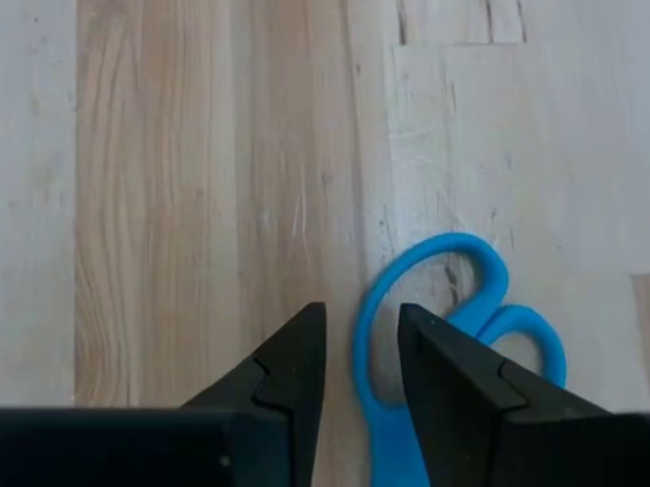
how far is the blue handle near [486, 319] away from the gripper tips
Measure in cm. approximately 3 cm
